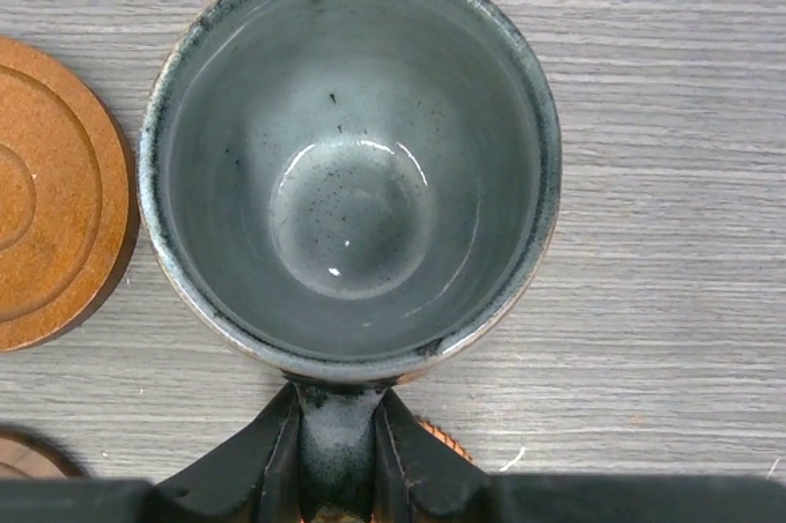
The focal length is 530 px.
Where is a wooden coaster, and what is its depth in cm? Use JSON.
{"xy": [30, 219], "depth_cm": 18.6}
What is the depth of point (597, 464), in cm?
19.5
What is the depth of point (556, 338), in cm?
19.3
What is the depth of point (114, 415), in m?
0.194
